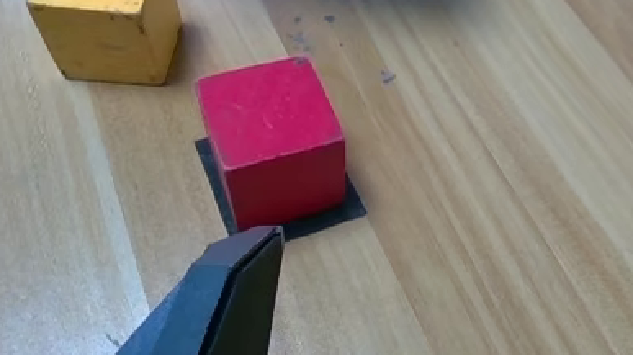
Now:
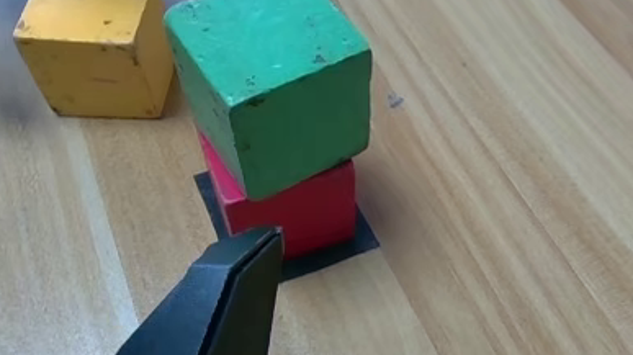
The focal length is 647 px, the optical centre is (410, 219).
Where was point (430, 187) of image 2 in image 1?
[418, 160]
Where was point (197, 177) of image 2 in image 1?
[197, 143]
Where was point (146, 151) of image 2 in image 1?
[150, 115]
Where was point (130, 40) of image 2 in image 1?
[137, 9]
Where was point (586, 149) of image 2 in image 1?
[567, 130]
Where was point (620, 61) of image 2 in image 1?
[606, 46]
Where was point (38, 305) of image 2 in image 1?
[47, 256]
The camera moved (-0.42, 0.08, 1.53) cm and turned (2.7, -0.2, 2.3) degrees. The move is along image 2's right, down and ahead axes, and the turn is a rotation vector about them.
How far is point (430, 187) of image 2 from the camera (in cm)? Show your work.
Match in image 1: (418, 160)
Lens distortion: small
With the camera's turn undone = (418, 160) rotated by (-2.7, 0.2, -2.3) degrees = (418, 190)
Parallax in x = 418 - 430 = -12 px
Pixels from centre = 418 - 410 = 8 px
Depth = (focal length * move right - pixels from centre * move ahead) / parallax = (647 * (-0.42) - 8 * 1.53) / (-12) = (-271.74 - 12.24) / (-12) = -283.98 / (-12) = 23.7 cm
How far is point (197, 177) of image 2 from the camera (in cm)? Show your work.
Match in image 1: (197, 143)
Lens distortion: small
With the camera's turn undone = (197, 143) rotated by (-2.7, 0.2, -2.3) degrees = (198, 182)
Parallax in y = 182 - 177 = 5 px, too small to triangulate
Estimated depth ≈ 23.5 cm
